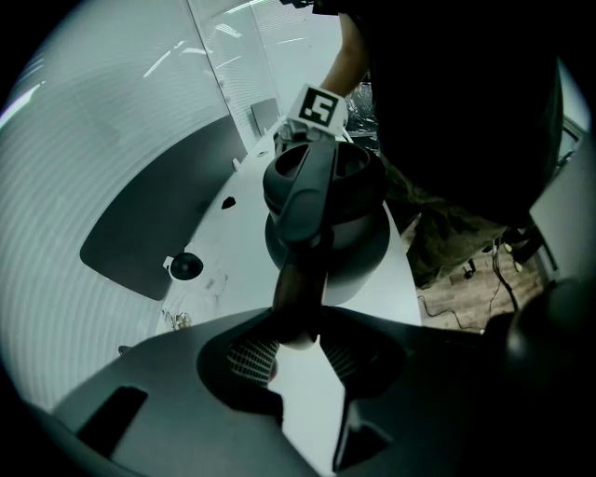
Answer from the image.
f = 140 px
1. Taking depth into account, what's the distance between point (214, 305) and point (176, 178), in centimetres? Answer in a sentence.
Measured in 3D, the distance from point (214, 305) to point (176, 178) is 37 cm.
2. please estimate depth for point (220, 244)
Use centimetres. Answer in a sentence.
Judging by eye, point (220, 244) is 36 cm from the camera.
3. Work out how far point (176, 178) is from the camera's viewpoint. Use centimetres. Answer in a sentence.
The distance from the camera to point (176, 178) comes out to 32 cm.
4. Give me the range from the camera to point (200, 273). Use centimetres. Answer in a sentence.
The distance from the camera to point (200, 273) is 23 cm.
5. Estimate the distance between the camera and point (220, 259). Use centimetres. Answer in a sentence.
From where the picture was taken, point (220, 259) is about 33 cm away.
6. Depth reading at point (214, 305), in centimetres? Answer in a sentence.
The z-distance from the camera to point (214, 305) is 26 cm.
